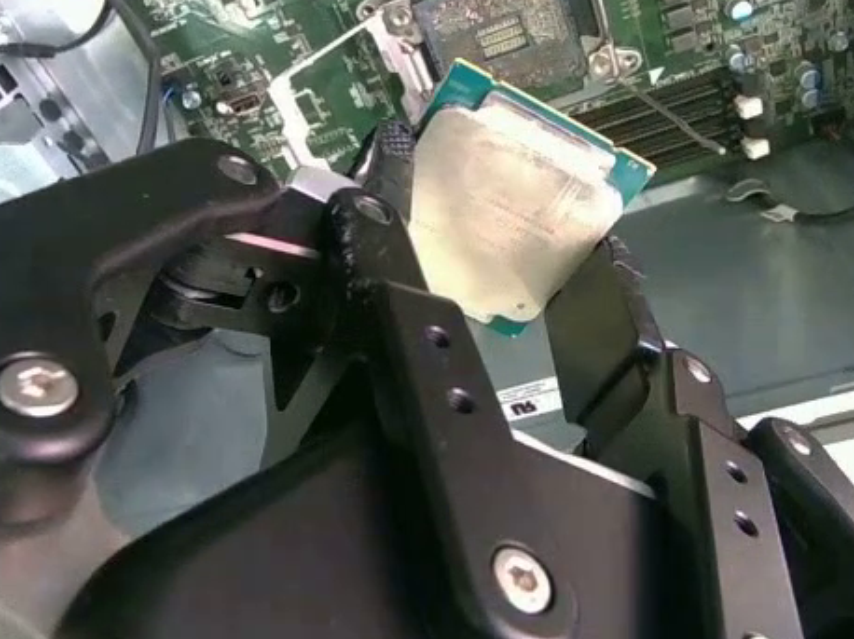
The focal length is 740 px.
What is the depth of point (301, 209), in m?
0.12
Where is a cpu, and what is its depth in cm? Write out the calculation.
Location: (515, 211)
Opposite edges: (412, 156), (586, 254)
Size in the image = sqrt((586 - 412)**2 + (254 - 156)**2) = 200 px
True size ~ 4.1 cm
Distance from the camera = focal length * true size / size in the image = 740 * 4.1 / 200 = 15.2 cm
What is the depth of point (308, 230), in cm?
11.3
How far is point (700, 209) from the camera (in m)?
0.32
